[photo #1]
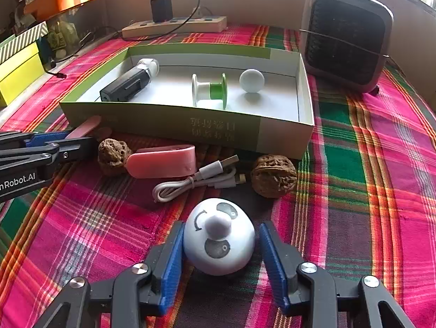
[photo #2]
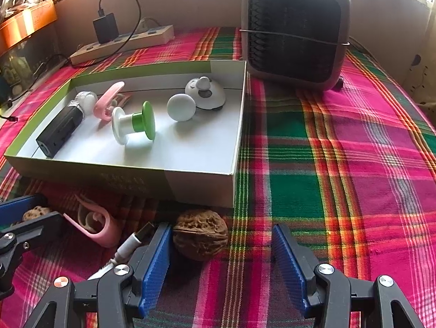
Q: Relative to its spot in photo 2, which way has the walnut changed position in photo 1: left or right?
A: Right
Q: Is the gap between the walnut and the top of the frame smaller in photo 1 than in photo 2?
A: Yes
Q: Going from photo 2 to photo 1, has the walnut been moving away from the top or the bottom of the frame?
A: The bottom
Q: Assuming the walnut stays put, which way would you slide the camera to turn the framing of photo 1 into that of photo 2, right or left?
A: Right
